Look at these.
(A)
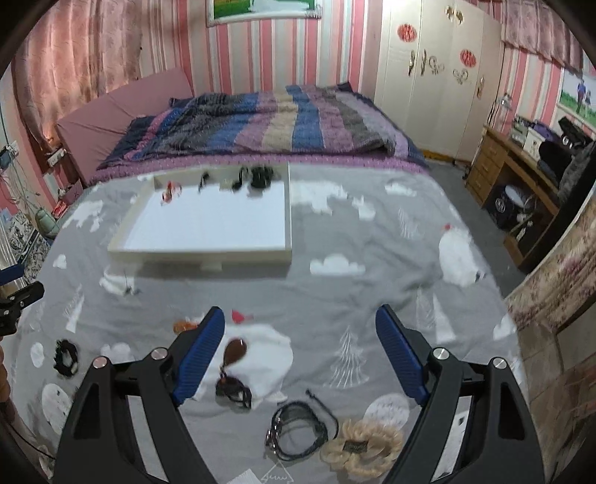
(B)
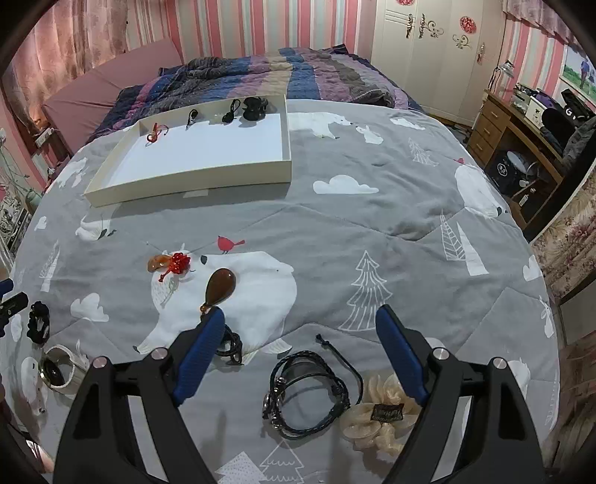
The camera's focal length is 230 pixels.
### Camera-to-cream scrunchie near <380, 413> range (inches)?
5.1 inches

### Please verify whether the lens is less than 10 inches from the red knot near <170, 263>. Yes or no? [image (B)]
yes

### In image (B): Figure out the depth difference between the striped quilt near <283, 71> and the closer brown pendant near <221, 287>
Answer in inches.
41.5 inches

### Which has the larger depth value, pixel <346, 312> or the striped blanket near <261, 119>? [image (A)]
the striped blanket near <261, 119>

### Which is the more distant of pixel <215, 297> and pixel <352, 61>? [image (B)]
pixel <352, 61>

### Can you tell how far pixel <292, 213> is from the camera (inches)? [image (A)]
16.2 inches

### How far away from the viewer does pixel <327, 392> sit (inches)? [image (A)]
8.6 inches

